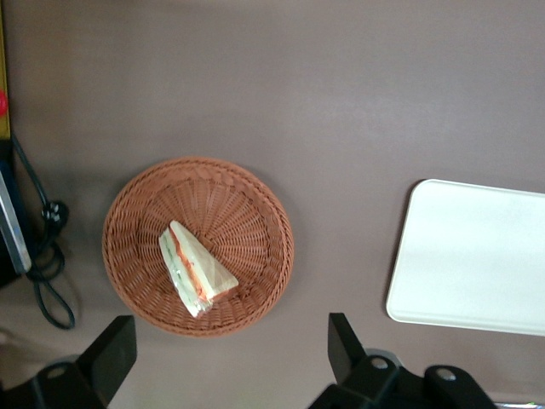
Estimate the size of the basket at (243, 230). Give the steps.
True span ≈ 28.9 cm
Edges: (102, 246), (293, 246)
Span in the image = 293 - 102 = 191 px
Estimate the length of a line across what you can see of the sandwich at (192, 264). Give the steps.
True span ≈ 7.1 cm
Edges: (173, 284), (207, 250)
Span in the image = √((207 - 173)² + (284 - 250)²) = 48 px
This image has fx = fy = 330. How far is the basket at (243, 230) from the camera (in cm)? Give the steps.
Depth = focal length × true span / span in the image = 330 × 28.9 / 191 = 49.9 cm
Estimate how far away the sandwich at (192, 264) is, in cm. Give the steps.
Depth = focal length × true span / span in the image = 330 × 7.1 / 48 = 48.8 cm
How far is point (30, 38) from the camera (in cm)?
48.2
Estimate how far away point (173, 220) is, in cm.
53.3
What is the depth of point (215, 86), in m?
0.51
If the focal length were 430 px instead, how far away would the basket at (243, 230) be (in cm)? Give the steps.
Depth = focal length × true span / span in the image = 430 × 28.9 / 191 = 65.1 cm
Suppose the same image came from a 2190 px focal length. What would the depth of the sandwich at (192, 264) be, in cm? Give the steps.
Depth = focal length × true span / span in the image = 2190 × 7.1 / 48 = 323.9 cm
